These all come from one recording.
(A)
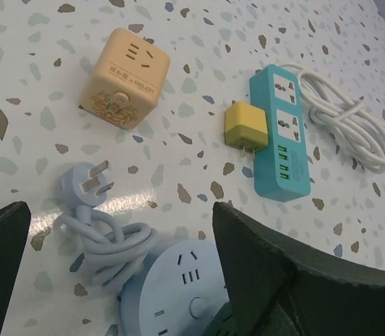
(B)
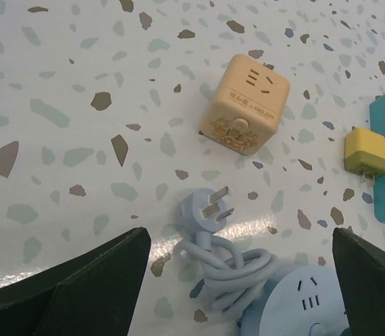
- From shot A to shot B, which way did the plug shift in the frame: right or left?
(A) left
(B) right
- B
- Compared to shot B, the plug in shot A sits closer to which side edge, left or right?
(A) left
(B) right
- A
